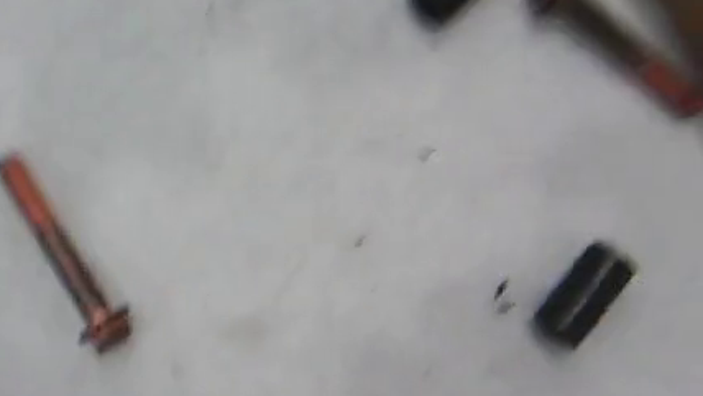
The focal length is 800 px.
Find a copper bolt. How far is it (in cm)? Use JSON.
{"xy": [109, 327], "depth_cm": 28.3}
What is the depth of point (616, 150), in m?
0.290
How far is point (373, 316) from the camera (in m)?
0.294
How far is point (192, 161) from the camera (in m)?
0.289
